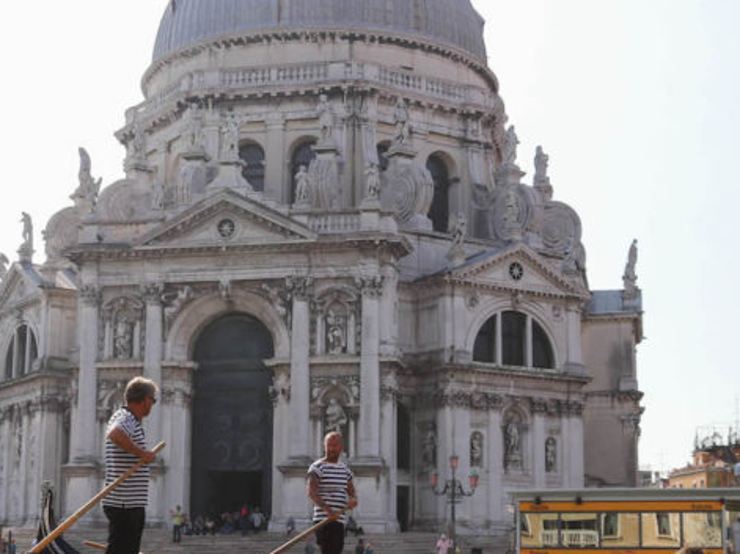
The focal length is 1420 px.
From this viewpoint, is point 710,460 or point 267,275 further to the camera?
point 710,460

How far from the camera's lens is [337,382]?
116ft

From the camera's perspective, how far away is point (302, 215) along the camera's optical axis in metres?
36.7

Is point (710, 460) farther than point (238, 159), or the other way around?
point (710, 460)

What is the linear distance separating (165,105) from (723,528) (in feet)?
81.8

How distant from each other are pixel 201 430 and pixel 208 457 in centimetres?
72

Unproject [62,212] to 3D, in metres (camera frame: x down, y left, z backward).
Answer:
(-2.00, 9.55, -43.58)

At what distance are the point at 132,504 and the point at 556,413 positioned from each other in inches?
1219

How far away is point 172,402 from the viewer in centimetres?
3580

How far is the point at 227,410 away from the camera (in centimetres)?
3675

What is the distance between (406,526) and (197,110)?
44.6 feet

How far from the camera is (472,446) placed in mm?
37910

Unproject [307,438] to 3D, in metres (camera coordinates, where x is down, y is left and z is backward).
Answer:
(3.98, 1.55, -34.89)

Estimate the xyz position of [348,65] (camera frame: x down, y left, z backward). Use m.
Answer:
(-6.23, 0.66, -41.74)

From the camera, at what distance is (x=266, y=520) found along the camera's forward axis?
3573 centimetres

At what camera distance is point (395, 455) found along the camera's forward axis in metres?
36.4

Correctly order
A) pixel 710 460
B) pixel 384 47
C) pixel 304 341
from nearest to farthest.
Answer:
pixel 304 341
pixel 384 47
pixel 710 460

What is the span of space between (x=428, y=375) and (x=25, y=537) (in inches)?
447

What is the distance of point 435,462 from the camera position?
1493 inches

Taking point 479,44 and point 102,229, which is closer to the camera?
point 102,229

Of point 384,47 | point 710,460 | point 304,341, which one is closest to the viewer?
point 304,341

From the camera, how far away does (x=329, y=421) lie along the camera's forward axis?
35267 mm

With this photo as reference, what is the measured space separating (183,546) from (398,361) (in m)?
7.54
